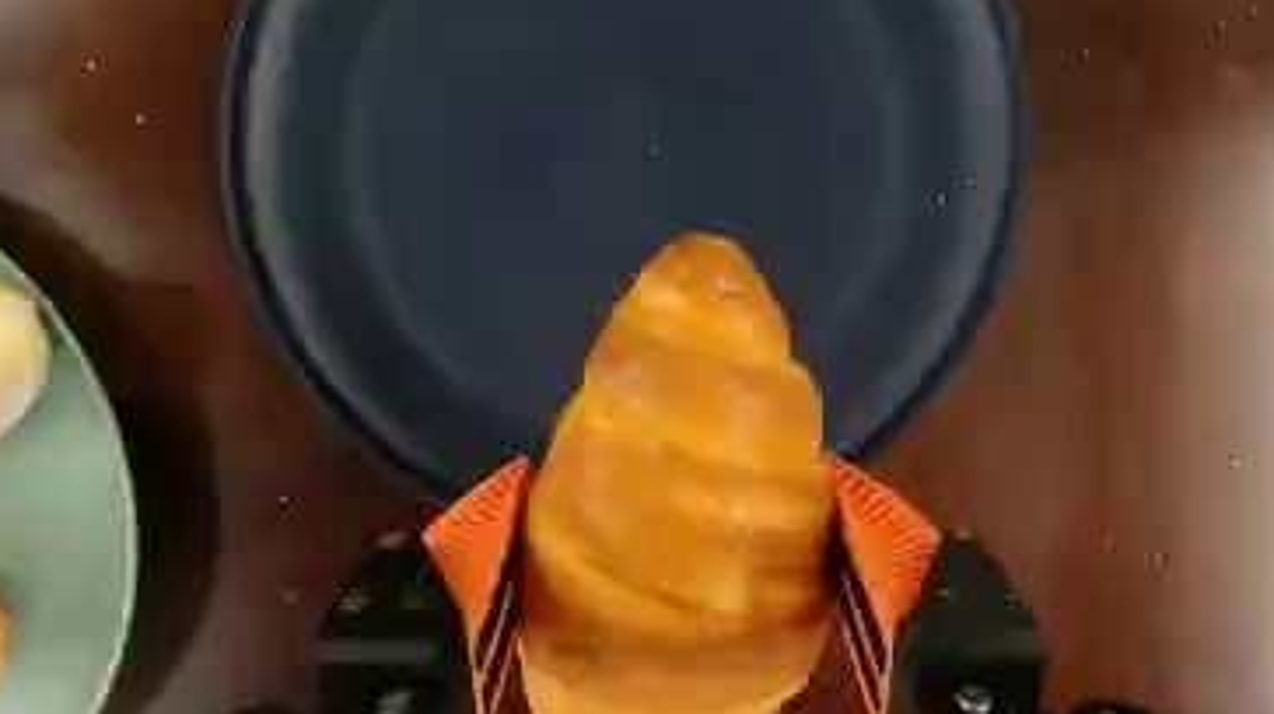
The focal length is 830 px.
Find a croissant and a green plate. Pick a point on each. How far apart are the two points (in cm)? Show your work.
Croissant: at (677, 523), depth ~ 15.2 cm
Green plate: at (29, 512), depth ~ 29.6 cm
Difference in the image plane ~ 23.3 cm
Depth difference = 29.6 - 15.2 = 14.4 cm
Total distance = sqrt(difference in the image plane**2 + depth difference**2) = sqrt(23.3**2 + 14.4**2) = 27.4 cm
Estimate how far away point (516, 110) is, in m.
0.277
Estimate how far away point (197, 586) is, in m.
0.302
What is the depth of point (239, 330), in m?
0.292
